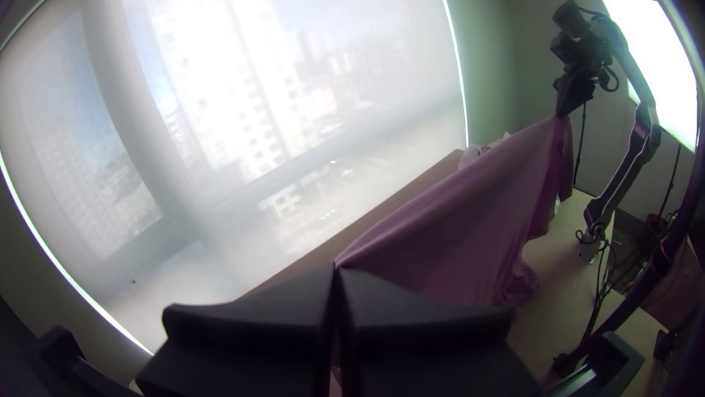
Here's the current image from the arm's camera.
The camera's distance to point (513, 69) is greater than its distance to point (270, 172) by 147 mm.
Between point (354, 20) and point (513, 69), the distance is 882 mm.
In this image, the depth of point (326, 209) is roughly 939 mm.
Seen from the camera, point (235, 34) lies at a depth of 560 mm.
Between point (354, 20) and point (381, 71), the one that comes first in depth is point (354, 20).
In the real scene, point (381, 71) and point (326, 209) are separated by 558 mm, point to point.
The estimated depth of point (523, 82) from the camera is 918 mm.
